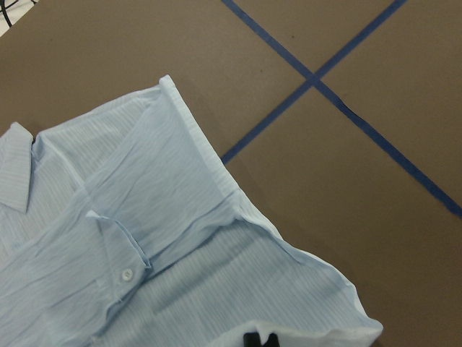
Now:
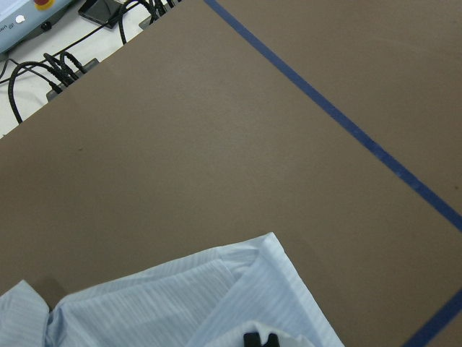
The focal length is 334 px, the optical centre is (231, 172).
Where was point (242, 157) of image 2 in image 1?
[156, 32]
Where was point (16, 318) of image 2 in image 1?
[13, 143]
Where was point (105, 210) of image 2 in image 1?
[68, 77]
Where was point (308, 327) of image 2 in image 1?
[184, 126]
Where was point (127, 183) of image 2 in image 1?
[81, 58]
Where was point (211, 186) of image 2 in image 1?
[135, 54]
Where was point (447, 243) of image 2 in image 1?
[280, 73]
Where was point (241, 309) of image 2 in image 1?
[148, 125]
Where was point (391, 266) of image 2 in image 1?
[243, 91]
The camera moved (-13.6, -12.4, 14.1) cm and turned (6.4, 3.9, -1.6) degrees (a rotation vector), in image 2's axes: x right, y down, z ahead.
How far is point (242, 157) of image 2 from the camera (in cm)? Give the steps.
Same point in image 1: (156, 32)
Lens distortion: small
Without the rotation = (156, 32) rotated by (-6.4, -3.9, 1.6) degrees = (139, 70)
Disparity in x = 139 - 242 = -103 px
Pixels from centre = 139 - 231 = -92 px
Depth = (focal length * move right - pixels from centre * move ahead) / disparity = (334 * (-13.6) - (-92) * 14.1) / (-103) = (-4542.4 - (-1297.2)) / (-103) = -3245.2 / (-103) = 31.5 cm
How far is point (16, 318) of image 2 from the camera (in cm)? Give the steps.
Same point in image 1: (13, 143)
Lens distortion: small
Without the rotation = (13, 143) rotated by (-6.4, -3.9, 1.6) degrees = (-19, 173)
Disparity in y = 173 - 318 = -145 px
Pixels from centre = 173 - 172 = 1 px
Depth = (focal length * move down - pixels from centre * move ahead) / disparity = (334 * (-12.4) - 1 * 14.1) / (-145) = (-4141.6 - 14.1) / (-145) = -4155.7 / (-145) = 28.7 cm
